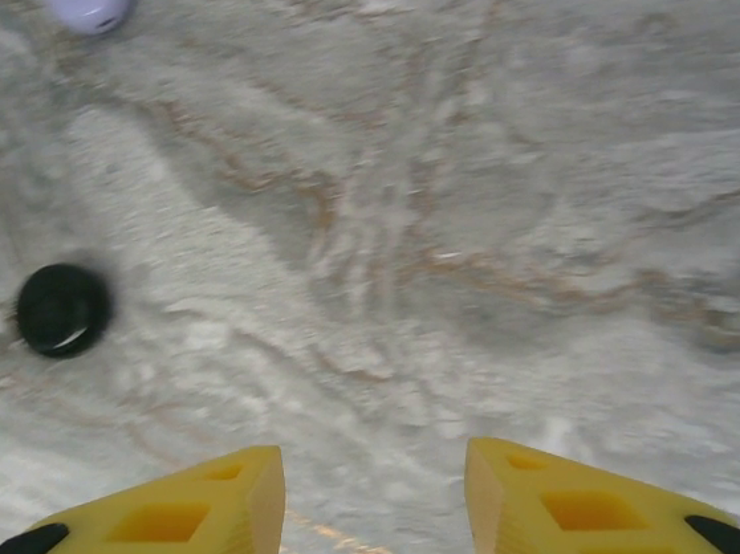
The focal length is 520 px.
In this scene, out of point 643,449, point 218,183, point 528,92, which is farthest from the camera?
point 218,183

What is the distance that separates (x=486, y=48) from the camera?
249 mm

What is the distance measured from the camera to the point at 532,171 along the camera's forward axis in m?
0.238

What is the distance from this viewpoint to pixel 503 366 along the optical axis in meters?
0.230

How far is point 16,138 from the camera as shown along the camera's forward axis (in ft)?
0.966

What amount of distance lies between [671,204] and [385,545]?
196 millimetres

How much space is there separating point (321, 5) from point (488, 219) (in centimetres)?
14.4

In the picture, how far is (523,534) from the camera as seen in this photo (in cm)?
6.2

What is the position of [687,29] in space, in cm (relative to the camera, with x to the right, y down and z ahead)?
(14.5, -11.3, 23.3)

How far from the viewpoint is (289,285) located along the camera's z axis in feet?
0.832

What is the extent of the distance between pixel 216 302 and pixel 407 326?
97 mm

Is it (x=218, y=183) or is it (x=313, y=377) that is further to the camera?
(x=218, y=183)

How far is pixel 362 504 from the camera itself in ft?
0.769

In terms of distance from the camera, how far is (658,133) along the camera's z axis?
23.0 centimetres

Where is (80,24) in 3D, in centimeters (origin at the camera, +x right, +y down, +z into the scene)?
(-16.0, -13.9, 28.0)

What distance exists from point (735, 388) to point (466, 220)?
0.432ft

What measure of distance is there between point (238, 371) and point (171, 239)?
78 millimetres

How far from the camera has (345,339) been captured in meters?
0.245

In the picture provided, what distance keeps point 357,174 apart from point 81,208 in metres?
0.155

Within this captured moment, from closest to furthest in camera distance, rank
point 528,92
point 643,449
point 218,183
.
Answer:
point 643,449, point 528,92, point 218,183

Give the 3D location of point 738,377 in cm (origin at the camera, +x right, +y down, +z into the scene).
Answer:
(15.2, 4.1, 21.3)

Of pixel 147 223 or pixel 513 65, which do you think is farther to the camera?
pixel 147 223

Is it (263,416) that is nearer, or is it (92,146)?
(263,416)
